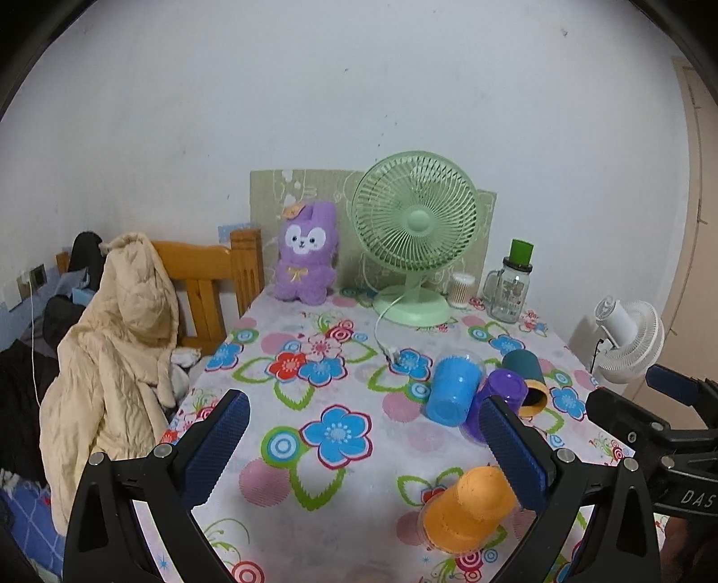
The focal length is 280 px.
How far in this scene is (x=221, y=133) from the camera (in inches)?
19.62

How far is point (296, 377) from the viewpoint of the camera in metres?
0.386

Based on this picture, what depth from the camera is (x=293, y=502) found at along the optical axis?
0.716 feet

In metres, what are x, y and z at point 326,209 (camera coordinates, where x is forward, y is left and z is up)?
(0.575, 0.078, 0.228)

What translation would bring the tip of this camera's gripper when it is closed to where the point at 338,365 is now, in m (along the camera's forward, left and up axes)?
(0.289, 0.036, -0.045)

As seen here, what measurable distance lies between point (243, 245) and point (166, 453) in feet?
1.965

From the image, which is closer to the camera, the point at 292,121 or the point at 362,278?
the point at 292,121

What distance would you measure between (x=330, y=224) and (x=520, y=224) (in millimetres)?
484

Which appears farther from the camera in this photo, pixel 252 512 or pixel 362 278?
pixel 362 278

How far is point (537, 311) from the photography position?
720 millimetres

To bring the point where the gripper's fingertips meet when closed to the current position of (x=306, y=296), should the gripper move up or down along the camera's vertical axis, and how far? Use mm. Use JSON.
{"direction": "up", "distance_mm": 70}

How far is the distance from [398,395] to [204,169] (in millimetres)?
668

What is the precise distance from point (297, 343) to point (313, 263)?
0.607ft

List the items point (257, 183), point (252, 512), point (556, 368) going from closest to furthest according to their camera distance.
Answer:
point (252, 512), point (556, 368), point (257, 183)

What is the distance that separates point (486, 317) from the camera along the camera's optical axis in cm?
59.7

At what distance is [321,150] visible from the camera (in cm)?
53.7

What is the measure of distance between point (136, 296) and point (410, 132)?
715 millimetres

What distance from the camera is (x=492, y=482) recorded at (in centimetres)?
16.9

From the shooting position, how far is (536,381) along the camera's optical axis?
31.1 centimetres

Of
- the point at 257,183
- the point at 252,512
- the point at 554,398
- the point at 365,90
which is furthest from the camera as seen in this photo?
the point at 257,183

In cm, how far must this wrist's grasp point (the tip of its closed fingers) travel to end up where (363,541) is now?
18.1

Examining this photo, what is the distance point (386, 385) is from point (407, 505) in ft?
0.605

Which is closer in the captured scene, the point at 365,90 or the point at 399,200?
the point at 399,200

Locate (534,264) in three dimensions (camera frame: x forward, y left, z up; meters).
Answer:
(0.653, -0.480, 0.137)

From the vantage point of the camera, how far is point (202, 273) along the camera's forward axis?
0.621m

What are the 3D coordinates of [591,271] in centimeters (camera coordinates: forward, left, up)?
(65.0, -73.8, 13.6)

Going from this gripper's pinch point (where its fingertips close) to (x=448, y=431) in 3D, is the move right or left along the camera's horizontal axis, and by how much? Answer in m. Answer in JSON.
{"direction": "right", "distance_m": 0.108}
